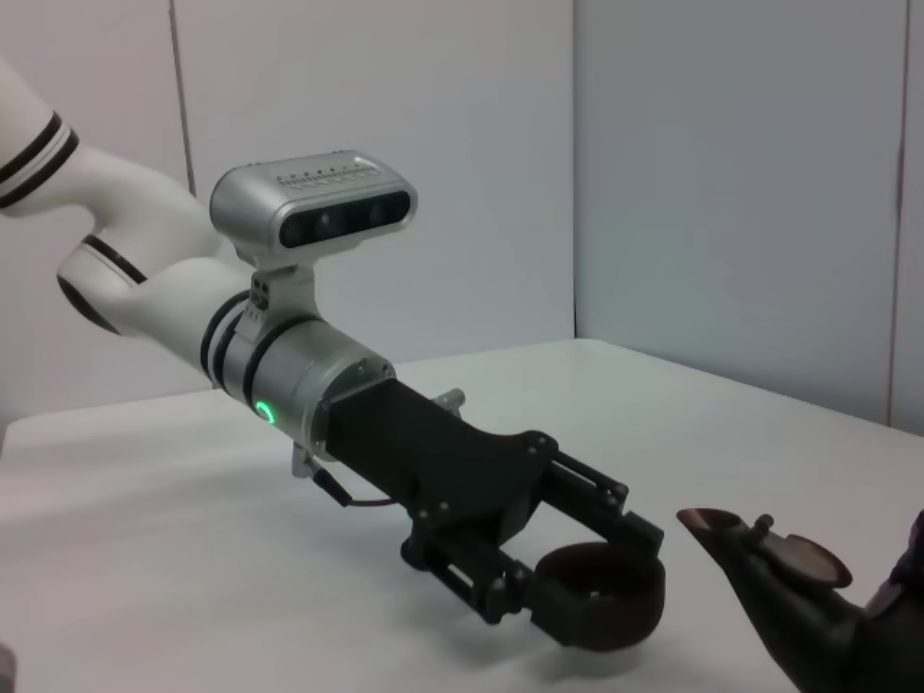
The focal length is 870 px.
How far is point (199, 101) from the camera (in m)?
0.78
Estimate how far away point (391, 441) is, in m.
0.37
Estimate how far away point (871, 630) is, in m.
0.25
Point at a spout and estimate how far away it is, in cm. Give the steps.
Pixel: (784, 581)
Opposite edges: (745, 609), (827, 553)
Span in pixels = sqrt((827 - 745)^2 + (609 - 553)^2) = 99 px
True span ≈ 3.0 cm
Distance = focal length * true span / span in pixels = 870 * 3.0 / 99 = 26.4 cm
